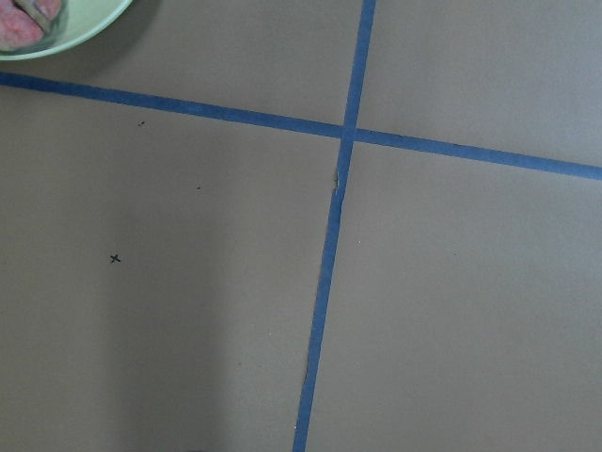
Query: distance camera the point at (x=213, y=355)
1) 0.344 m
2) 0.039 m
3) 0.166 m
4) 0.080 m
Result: 1)
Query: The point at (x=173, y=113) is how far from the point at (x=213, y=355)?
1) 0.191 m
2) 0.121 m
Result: 1)
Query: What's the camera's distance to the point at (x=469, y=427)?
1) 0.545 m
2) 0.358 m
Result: 2)
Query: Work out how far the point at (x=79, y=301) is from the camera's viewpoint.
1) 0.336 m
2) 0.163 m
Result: 1)
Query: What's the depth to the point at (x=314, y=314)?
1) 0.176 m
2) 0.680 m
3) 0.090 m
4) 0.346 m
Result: 4)
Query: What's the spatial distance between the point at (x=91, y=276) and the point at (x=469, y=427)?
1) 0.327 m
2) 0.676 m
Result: 1)
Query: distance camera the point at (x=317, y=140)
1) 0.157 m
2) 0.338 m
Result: 2)
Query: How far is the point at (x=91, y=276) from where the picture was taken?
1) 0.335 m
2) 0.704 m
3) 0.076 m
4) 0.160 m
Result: 1)
